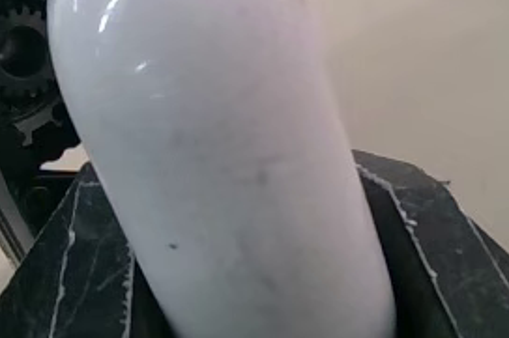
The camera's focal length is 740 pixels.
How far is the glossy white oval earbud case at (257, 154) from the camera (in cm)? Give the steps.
Actual size: about 2.2 cm
Endpoints: (111, 203), (342, 126)
Apparent size = sqrt((342 - 111)^2 + (203 - 126)^2) = 243 px
Depth = focal length * actual size / apparent size = 740 * 2.2 / 243 = 6.7 cm
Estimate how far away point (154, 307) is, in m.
0.068
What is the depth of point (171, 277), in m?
0.064
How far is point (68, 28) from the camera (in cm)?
6.6
